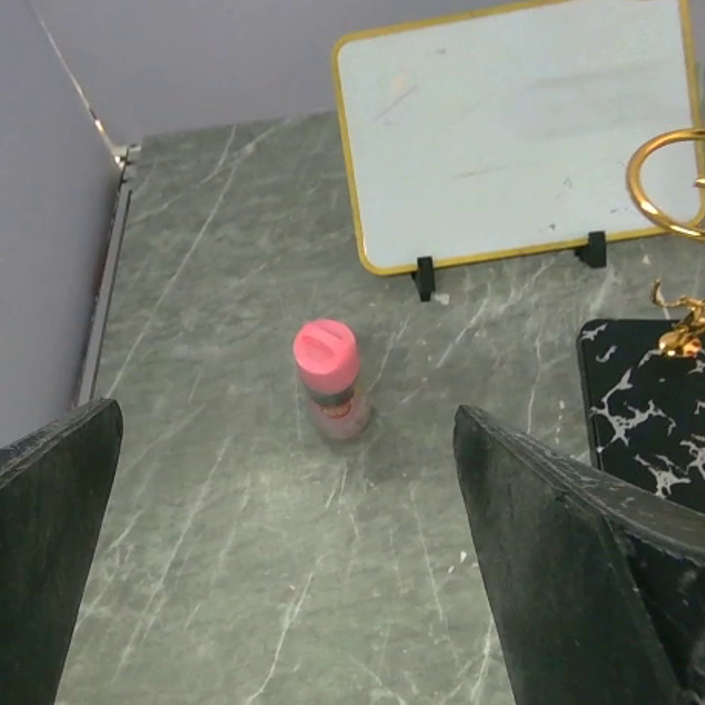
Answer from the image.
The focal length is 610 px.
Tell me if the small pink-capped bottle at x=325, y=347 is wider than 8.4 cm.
no
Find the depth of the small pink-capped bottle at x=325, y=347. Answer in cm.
38.5
